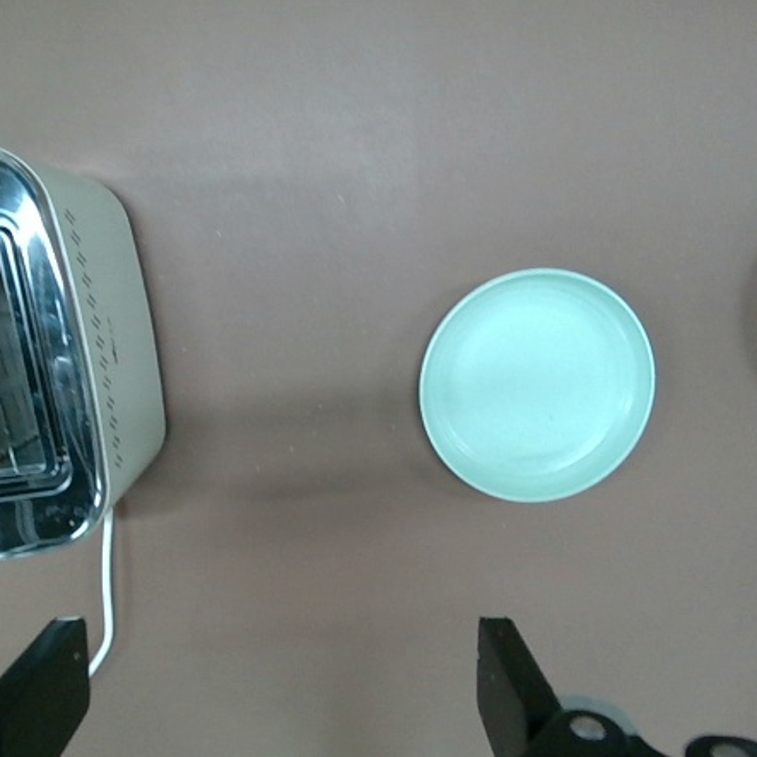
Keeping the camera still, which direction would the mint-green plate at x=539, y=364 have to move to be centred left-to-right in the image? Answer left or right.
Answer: left
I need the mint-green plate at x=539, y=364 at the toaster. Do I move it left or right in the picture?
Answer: left
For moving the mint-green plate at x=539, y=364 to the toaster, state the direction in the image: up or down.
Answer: up
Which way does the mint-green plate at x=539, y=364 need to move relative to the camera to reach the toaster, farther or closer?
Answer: closer
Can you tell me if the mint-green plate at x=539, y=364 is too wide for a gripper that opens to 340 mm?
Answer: No.
